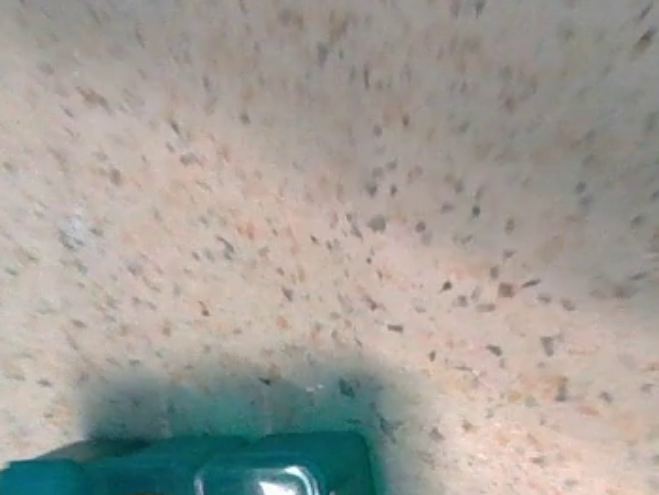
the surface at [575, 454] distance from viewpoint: 13.1 cm
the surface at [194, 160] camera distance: 16.9 cm
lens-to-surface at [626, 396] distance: 12.6 cm
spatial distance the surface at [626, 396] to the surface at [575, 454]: 1.5 cm
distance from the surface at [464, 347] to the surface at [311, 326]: 3.4 cm
